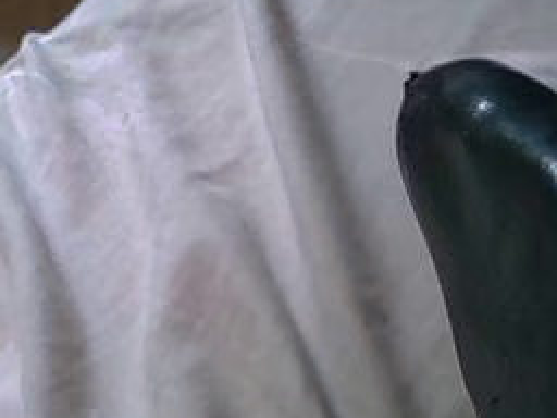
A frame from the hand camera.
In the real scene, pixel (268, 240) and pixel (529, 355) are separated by 22.0cm, point to point.
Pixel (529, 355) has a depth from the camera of 7.9cm.
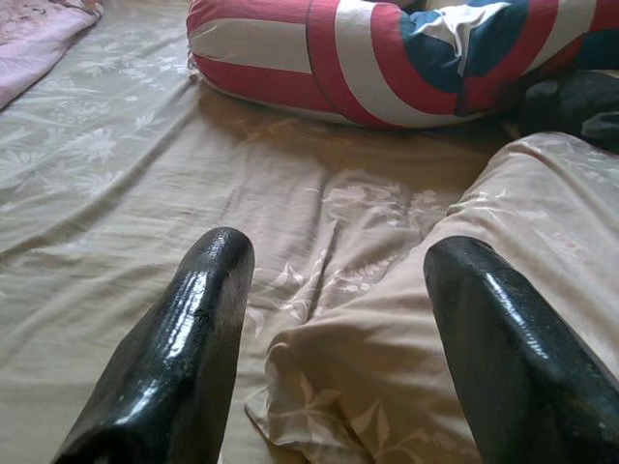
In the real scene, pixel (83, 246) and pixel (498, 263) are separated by 48.4cm, point to point.
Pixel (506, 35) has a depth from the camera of 61.1cm.
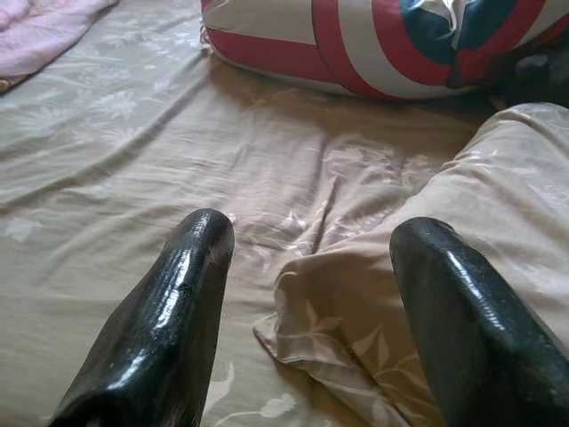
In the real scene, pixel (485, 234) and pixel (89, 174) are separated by 48.0cm, point to point.
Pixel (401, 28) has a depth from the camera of 60.0cm.
